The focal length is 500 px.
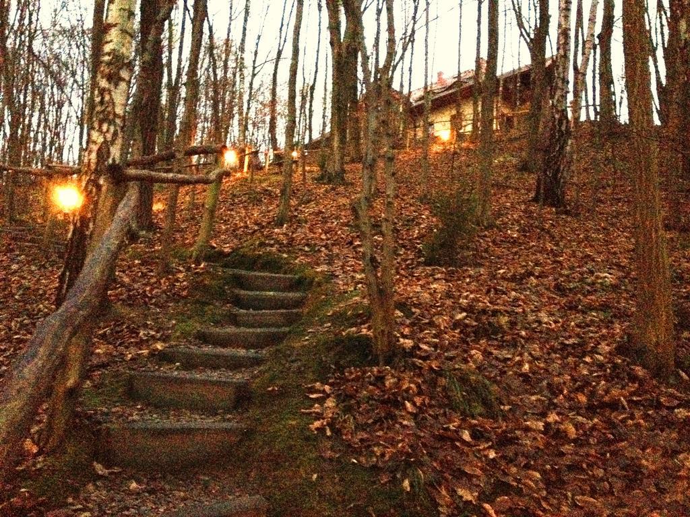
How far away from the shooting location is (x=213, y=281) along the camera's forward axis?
7438 mm

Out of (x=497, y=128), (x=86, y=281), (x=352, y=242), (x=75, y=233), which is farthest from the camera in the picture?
(x=497, y=128)

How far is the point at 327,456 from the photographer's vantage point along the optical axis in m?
4.02

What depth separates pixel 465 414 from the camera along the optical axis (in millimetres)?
4594

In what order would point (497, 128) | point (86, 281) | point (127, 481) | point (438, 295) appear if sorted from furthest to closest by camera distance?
point (497, 128)
point (438, 295)
point (127, 481)
point (86, 281)

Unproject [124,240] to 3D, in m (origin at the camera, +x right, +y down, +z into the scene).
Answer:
(-1.44, -0.12, 3.26)

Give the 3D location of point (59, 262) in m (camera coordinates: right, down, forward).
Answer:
(-4.95, 0.08, 8.66)

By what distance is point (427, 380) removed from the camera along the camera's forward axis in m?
4.84

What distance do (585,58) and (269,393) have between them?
12.2 meters

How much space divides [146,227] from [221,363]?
5653 millimetres

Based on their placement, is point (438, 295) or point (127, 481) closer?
point (127, 481)

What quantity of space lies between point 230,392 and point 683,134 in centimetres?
840

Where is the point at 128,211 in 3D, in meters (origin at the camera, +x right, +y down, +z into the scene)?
(-1.44, -0.32, 3.32)

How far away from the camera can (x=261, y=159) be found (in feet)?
92.5

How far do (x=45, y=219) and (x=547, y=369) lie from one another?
1287 centimetres

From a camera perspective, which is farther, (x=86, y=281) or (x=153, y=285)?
(x=153, y=285)

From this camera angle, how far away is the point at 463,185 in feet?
27.0

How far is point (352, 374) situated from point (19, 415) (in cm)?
345

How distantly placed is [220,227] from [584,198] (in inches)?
369

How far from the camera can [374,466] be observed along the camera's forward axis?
394 centimetres

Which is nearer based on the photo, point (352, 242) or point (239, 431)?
point (239, 431)

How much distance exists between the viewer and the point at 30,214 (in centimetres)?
1464

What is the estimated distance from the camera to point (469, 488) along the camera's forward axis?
378 cm
